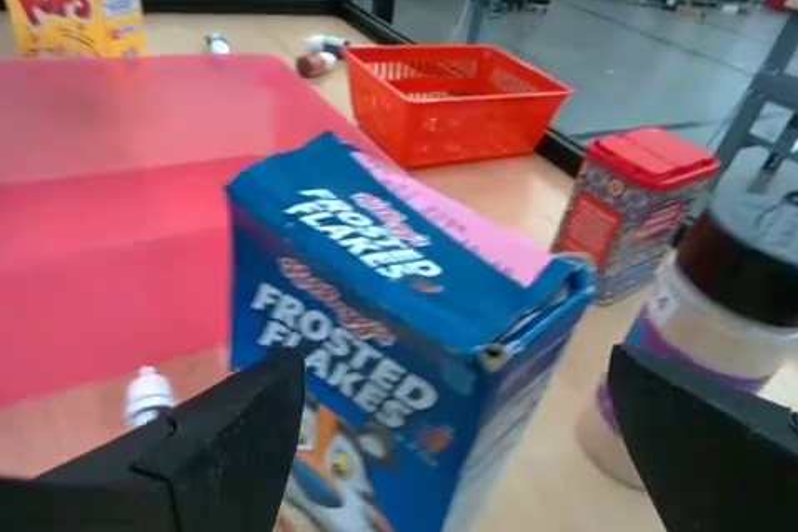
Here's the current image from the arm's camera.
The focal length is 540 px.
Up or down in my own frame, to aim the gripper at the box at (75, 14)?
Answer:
Up.
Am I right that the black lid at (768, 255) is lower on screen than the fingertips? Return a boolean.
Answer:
False.
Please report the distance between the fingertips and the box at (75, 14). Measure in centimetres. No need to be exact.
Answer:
39 centimetres.
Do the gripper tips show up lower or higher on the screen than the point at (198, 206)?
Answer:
Lower.
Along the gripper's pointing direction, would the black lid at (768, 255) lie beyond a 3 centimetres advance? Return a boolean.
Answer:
True
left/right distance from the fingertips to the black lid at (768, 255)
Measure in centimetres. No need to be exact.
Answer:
Right 9 centimetres.
